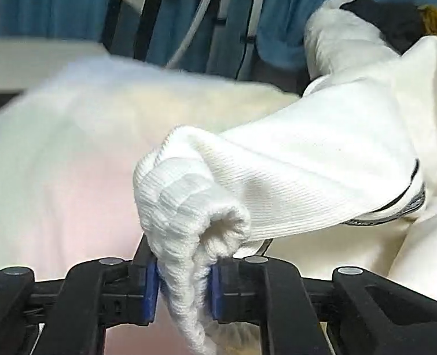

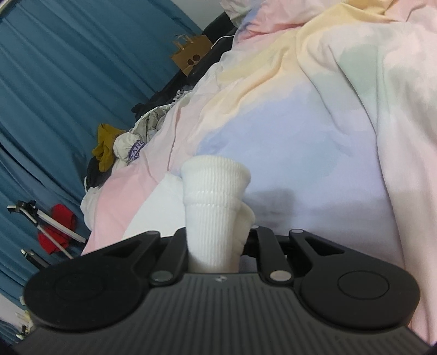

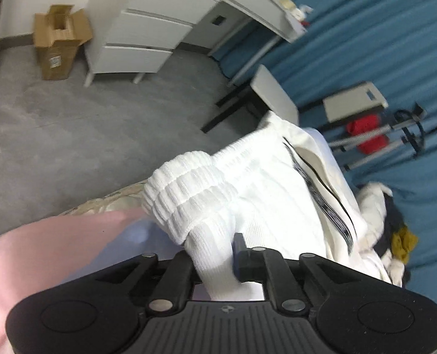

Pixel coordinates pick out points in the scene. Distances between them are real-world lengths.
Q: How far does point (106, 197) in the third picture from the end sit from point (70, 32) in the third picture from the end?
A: approximately 4.6 feet
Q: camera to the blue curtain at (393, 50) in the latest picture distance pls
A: approximately 3.5 feet
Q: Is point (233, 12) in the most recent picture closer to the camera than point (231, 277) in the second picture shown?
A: no
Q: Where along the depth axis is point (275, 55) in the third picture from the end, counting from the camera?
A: approximately 4.9 feet
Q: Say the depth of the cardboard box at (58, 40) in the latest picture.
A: approximately 2.0 feet
